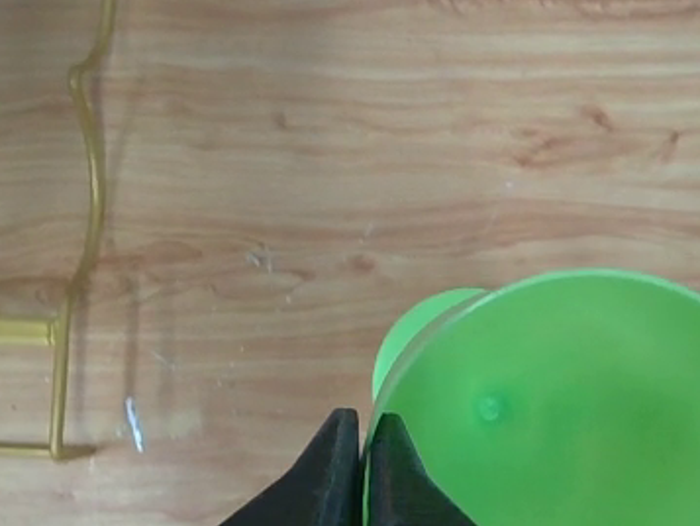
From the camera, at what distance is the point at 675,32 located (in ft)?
1.296

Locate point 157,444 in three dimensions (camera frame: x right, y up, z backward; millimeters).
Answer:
(-93, -88, -369)

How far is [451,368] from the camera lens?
0.553 ft

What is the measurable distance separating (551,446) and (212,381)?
0.755 feet

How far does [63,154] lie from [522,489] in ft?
1.005

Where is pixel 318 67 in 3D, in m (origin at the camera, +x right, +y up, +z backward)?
(-0.015, 0.098, -0.398)

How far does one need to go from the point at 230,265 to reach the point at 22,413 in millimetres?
123

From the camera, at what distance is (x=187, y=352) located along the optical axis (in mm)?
376

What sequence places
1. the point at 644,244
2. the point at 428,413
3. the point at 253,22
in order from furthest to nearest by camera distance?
1. the point at 253,22
2. the point at 644,244
3. the point at 428,413

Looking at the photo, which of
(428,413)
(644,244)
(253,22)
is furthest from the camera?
(253,22)

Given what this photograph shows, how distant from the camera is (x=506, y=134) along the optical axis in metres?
0.389

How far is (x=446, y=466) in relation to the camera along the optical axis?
6.74 inches

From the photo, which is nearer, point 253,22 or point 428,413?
point 428,413

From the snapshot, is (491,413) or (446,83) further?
(446,83)

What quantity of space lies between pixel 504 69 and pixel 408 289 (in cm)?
12.3

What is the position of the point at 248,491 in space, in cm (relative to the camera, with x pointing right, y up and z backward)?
(-4.9, -11.0, -36.4)

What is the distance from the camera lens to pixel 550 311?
0.527 ft

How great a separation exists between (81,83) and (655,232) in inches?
11.19

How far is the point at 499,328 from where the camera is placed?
0.541 ft

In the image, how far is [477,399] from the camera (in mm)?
175

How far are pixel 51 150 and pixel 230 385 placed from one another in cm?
14.8

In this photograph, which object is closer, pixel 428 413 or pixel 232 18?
pixel 428 413

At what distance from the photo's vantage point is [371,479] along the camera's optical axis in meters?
0.106
